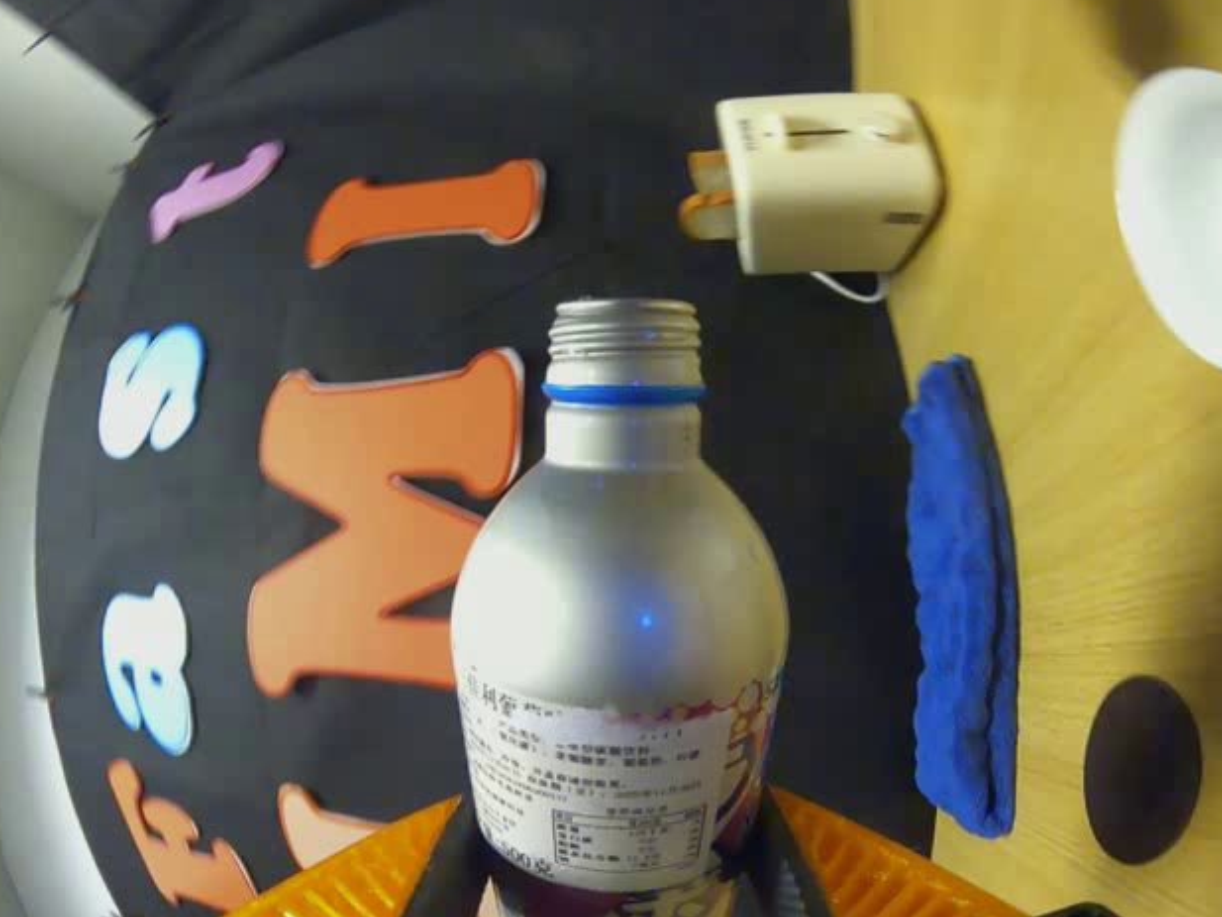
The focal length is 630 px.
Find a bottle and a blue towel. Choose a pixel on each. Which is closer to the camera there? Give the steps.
Bottle: at (616, 624), depth ≈ 9.0 cm
Blue towel: at (977, 787), depth ≈ 30.9 cm
Comparison: 9.0 < 30.9
Answer: bottle
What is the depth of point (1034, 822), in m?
0.249
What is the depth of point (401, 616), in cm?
54.6
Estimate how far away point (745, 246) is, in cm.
46.6
